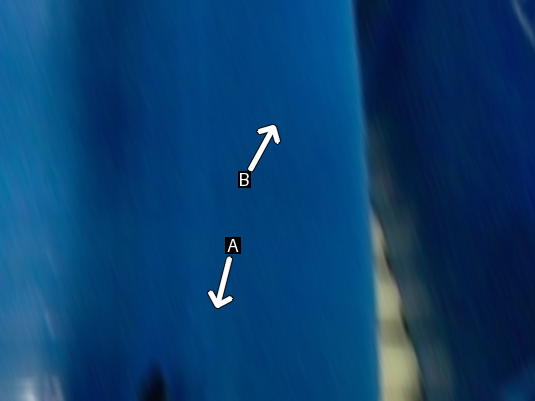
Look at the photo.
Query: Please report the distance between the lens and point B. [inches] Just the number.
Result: 2.7
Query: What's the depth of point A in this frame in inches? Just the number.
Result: 2.6
